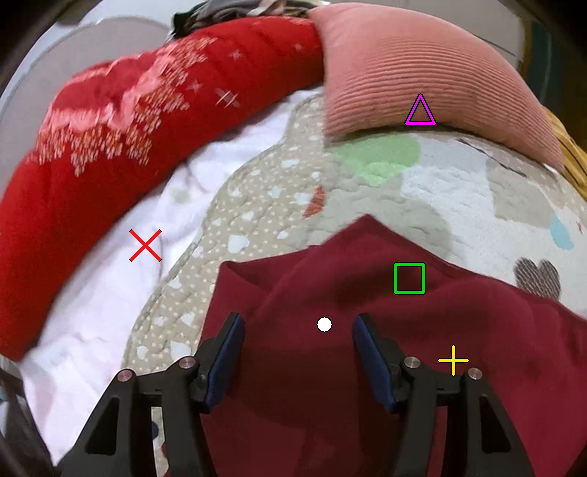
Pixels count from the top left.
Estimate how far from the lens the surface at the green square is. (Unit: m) 0.133
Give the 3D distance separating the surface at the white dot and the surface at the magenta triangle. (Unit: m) 0.227
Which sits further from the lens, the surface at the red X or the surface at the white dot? surface at the red X
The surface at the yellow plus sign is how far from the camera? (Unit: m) 0.107
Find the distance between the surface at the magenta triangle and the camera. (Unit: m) 0.168
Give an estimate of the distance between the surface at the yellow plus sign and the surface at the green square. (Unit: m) 0.064
